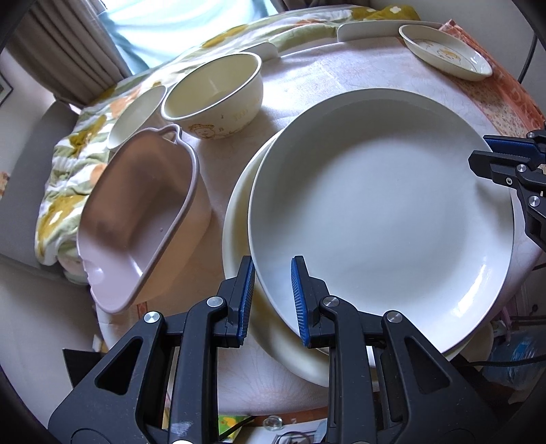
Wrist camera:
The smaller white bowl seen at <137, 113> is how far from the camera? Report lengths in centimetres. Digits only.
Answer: 24.4
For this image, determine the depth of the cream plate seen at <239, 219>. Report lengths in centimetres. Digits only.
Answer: 13.7
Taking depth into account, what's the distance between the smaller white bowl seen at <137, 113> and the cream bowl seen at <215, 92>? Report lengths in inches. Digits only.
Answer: 5.3
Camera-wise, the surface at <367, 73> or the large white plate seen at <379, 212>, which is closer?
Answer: large white plate seen at <379, 212>
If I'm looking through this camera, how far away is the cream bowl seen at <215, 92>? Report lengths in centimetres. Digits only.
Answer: 22.5
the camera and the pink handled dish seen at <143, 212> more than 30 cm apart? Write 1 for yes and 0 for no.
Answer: 0
